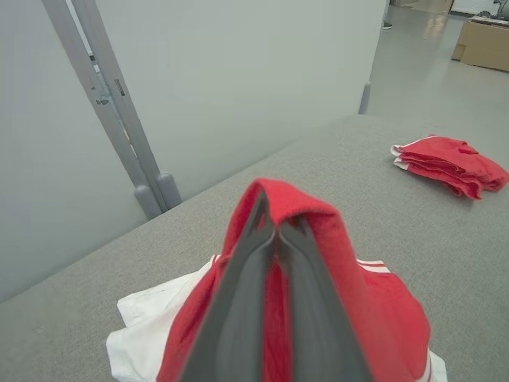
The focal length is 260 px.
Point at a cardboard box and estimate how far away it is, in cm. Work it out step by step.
Pixel: (504, 44)
Edge pixels: (499, 70), (508, 27)
Span in pixels = sqrt((508 - 499)^2 + (70 - 27)^2) = 44 px
Actual span ≈ 29.1 cm
Depth = focal length * actual span / span in pixels = 260 * 29.1 / 44 = 172.0 cm
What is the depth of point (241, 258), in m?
0.075
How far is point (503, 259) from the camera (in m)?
0.359
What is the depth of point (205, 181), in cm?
83.3
